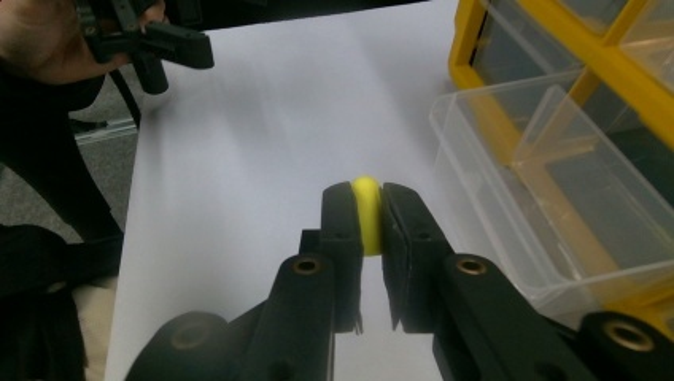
The camera's distance to the surface at 377,165 is greater than its distance to the surface at 512,335 by 25.0cm.
